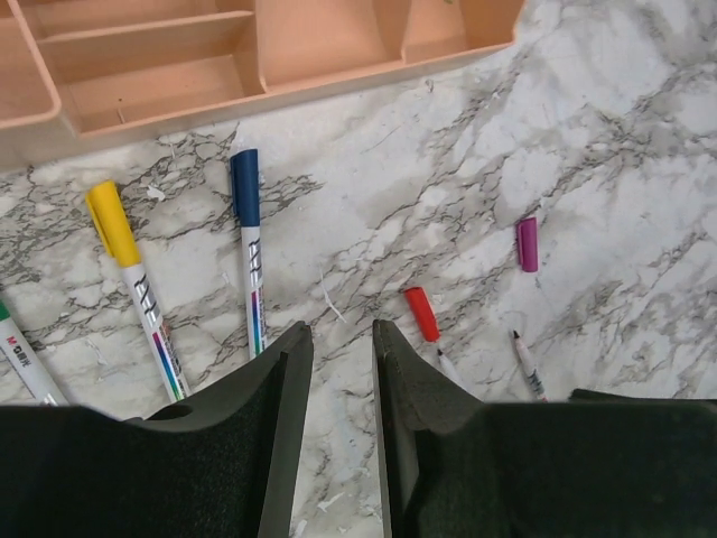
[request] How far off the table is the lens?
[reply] About 253 mm
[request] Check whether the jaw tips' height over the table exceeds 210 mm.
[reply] No
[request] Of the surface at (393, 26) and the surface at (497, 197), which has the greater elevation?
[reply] The surface at (393, 26)
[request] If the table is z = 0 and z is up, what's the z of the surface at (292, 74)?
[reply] About 25 mm
